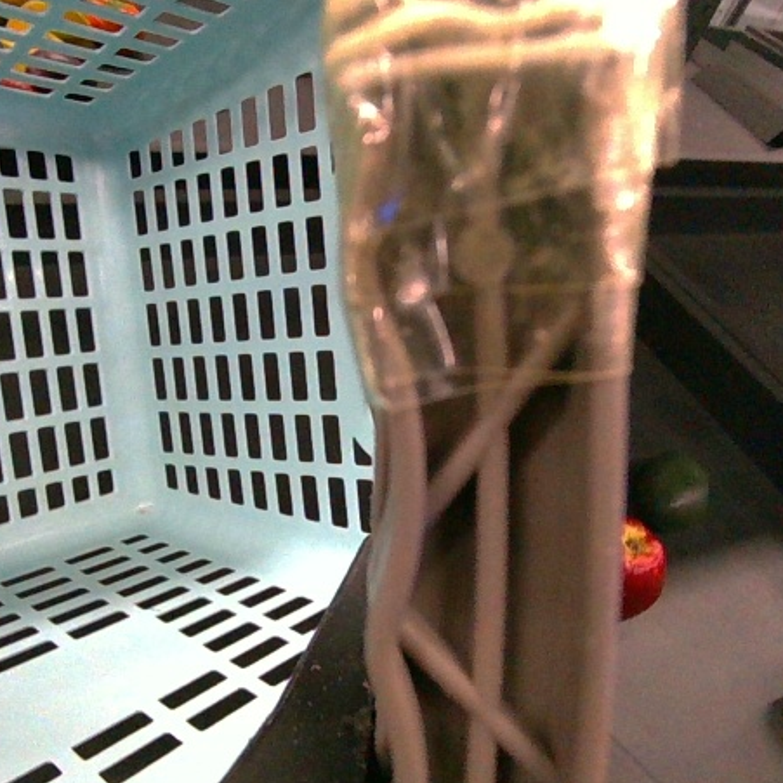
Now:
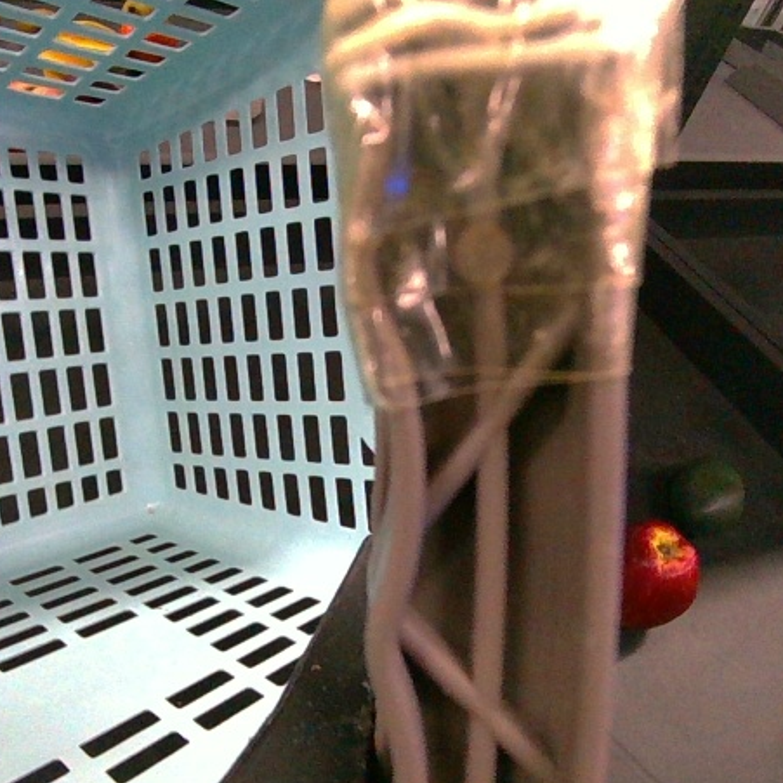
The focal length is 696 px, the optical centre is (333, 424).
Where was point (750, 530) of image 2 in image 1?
[714, 523]
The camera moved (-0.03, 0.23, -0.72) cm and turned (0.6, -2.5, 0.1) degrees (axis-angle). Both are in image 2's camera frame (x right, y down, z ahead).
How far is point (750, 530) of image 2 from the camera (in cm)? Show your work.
Match in image 1: (714, 523)
Lens distortion: small
With the camera's turn undone = (714, 523) rotated by (-0.6, 2.5, -0.1) degrees = (755, 532)
Parallax in x = 755 − 750 = 5 px, too small to triangulate
Depth by eye ≈ 70.9 cm
